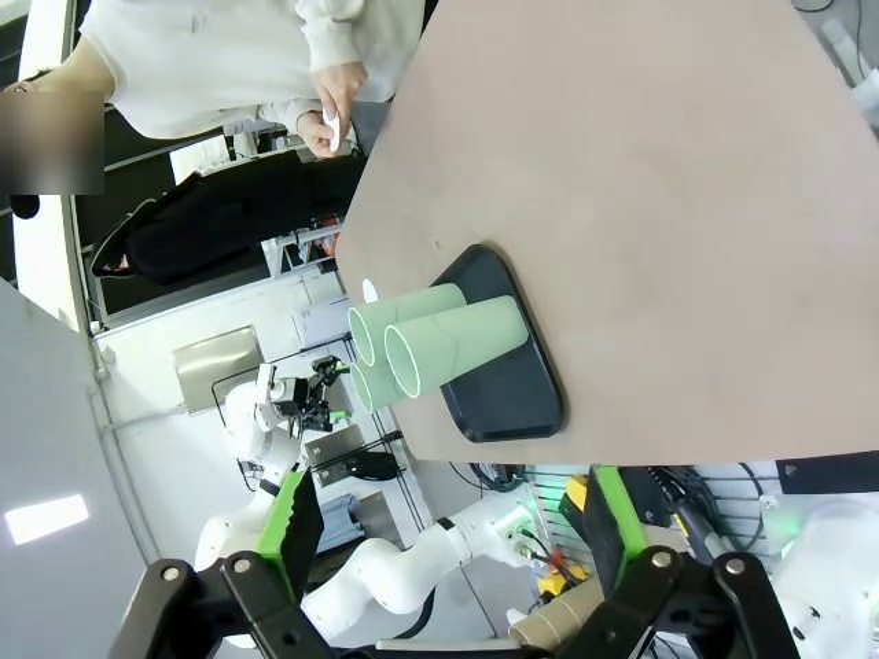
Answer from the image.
Is the pale green cup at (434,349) less than 1 in wide?

nope

The pale green cup at (434,349) needs to end up where the black tray at (508,398) is; how far left/right, up/down and forward/back should it go by the camera's axes?

4.0 in to the right; 2.8 in down; 6.5 in forward

